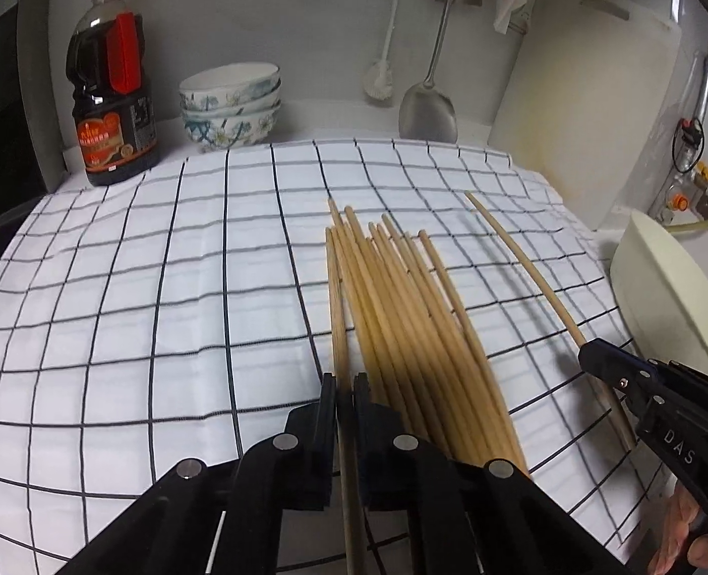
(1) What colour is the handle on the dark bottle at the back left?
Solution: Red
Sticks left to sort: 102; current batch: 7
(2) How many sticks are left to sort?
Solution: 102 sticks
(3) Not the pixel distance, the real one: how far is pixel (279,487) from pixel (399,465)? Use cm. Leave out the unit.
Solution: 3
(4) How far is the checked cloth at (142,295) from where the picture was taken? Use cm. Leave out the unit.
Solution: 17
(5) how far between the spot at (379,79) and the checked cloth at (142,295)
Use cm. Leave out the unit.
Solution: 40
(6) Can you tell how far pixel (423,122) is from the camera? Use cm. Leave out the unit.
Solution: 35
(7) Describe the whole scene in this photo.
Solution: A bunch of thin wooden sticks lies in the middle of a covered surface, with one more stick off to the right by a black gripper. Another black gripper reaches in from the bottom and holds a stick. Behind them are a dark bottle, a stack of patterned bowls, a metal utensil and a pale board leaning at the back.
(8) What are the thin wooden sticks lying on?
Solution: A white cloth with a dark grid pattern
